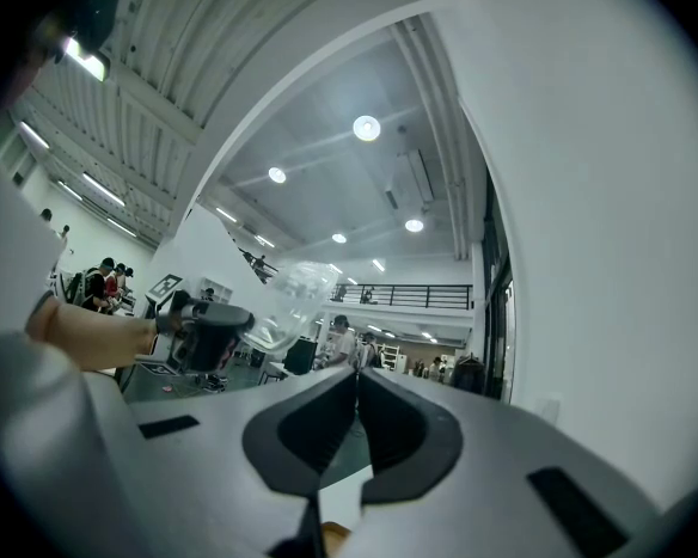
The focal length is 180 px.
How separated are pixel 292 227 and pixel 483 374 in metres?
8.57

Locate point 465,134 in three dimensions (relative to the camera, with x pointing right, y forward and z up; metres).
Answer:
(1.803, 2.055, 2.306)

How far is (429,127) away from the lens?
2.94m

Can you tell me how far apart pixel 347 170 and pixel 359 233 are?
9.133 ft

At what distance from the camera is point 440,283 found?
5738mm

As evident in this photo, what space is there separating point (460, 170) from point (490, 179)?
621 millimetres

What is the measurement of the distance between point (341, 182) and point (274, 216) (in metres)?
4.07

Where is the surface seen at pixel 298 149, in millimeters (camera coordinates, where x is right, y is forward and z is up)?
(-1473, 4380, 3622)

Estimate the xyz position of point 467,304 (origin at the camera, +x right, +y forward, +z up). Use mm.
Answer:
(3692, 4916, -791)

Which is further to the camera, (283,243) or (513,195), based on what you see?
(283,243)

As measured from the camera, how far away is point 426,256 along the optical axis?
6.67 metres

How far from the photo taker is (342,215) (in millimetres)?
6481

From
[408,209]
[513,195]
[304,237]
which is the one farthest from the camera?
[304,237]

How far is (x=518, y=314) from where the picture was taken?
0.62 metres

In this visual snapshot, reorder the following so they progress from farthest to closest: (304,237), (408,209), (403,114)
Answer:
1. (304,237)
2. (408,209)
3. (403,114)

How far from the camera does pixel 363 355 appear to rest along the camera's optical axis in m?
2.71

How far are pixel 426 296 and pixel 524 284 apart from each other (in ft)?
18.18

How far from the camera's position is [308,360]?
7.967 ft

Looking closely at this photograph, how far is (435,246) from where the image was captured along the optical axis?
631.7 cm

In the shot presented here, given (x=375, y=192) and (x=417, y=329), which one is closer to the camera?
(x=375, y=192)

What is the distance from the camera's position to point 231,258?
200.15 inches

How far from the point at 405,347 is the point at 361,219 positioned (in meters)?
5.64

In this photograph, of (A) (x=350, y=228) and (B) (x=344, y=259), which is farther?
(B) (x=344, y=259)
